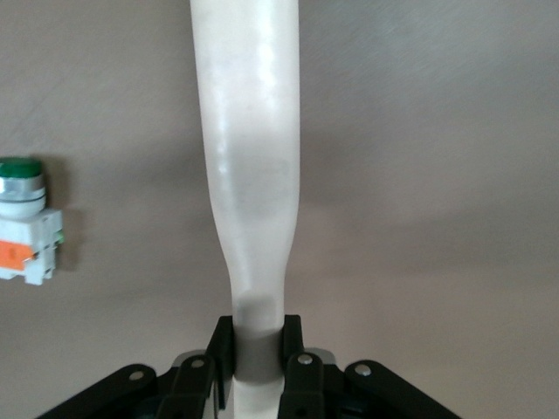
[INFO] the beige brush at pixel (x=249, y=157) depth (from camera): 5 inches.
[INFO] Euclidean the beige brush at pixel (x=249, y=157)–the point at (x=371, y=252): 5 inches.
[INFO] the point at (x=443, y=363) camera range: 10 inches.
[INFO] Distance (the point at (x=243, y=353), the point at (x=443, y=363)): 7 inches.
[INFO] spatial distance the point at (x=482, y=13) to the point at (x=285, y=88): 5 inches.
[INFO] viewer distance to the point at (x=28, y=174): 8 inches.
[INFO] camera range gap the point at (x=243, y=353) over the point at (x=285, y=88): 1 inch.
